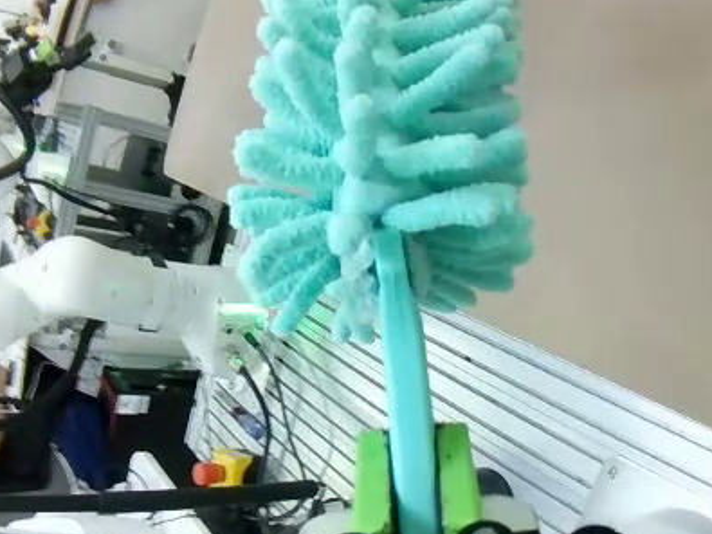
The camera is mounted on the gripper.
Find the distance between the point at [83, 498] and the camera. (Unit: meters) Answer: The point at [83, 498] is at a depth of 0.558 meters.
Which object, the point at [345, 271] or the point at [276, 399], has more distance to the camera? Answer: Given the point at [345, 271] and the point at [276, 399], the farther one from the lens is the point at [276, 399].
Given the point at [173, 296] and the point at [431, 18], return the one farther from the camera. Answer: Between the point at [173, 296] and the point at [431, 18], the greater distance from the camera belongs to the point at [173, 296].
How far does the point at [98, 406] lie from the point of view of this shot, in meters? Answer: The point at [98, 406] lies at roughly 1.980 meters from the camera.
